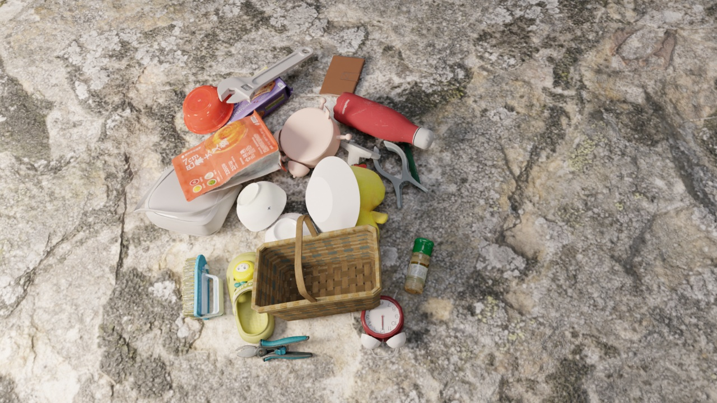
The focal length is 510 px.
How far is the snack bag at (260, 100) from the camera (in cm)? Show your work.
Opposite edges: (228, 122), (288, 85)
Actual size across the view ≈ 16.9 cm
Apparent size = sqrt((288 - 228)^2 + (122 - 85)^2) = 70 px
Depth = focal length * actual size / apparent size = 510 * 16.9 / 70 = 123.1 cm
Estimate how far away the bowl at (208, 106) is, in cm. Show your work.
Opposite edges: (182, 109), (233, 109)
Actual size across the view ≈ 11.9 cm
Apparent size = 233 - 182 = 51 px
Depth = focal length * actual size / apparent size = 510 * 11.9 / 51 = 119.0 cm
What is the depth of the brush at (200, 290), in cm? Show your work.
Opposite edges: (203, 254), (203, 319)
Actual size across the view ≈ 13.3 cm
Apparent size = 319 - 254 = 65 px
Depth = focal length * actual size / apparent size = 510 * 13.3 / 65 = 104.4 cm
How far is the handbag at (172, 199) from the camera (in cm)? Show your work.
Opposite edges: (146, 192), (228, 213)
Actual size across the view ≈ 18.8 cm
Apparent size = sqrt((228 - 146)^2 + (213 - 192)^2) = 85 px
Depth = focal length * actual size / apparent size = 510 * 18.8 / 85 = 112.8 cm
